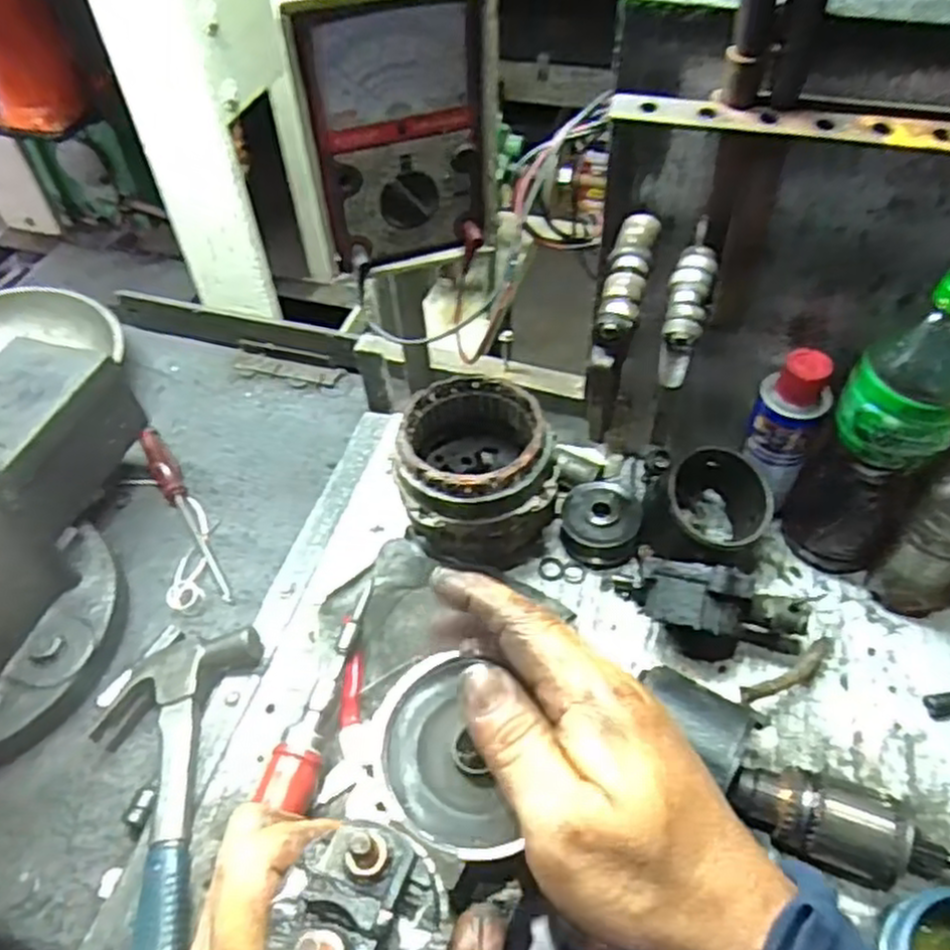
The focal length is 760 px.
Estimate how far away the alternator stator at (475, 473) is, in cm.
63.6
